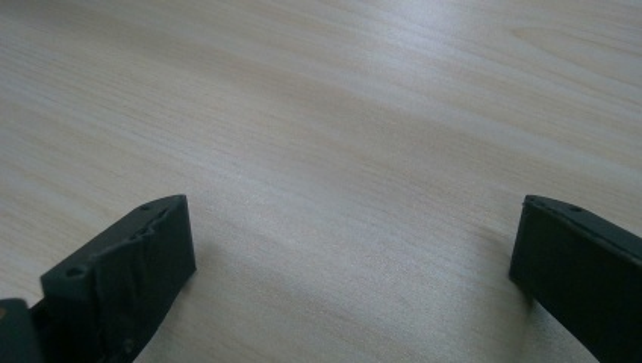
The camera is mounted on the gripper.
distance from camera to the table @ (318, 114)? 12.8 cm.
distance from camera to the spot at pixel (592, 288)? 6.1 cm.
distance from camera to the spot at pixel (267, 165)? 11.8 cm.
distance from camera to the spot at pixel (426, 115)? 12.7 cm.
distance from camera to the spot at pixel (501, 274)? 10.1 cm.
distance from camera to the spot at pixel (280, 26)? 14.9 cm.
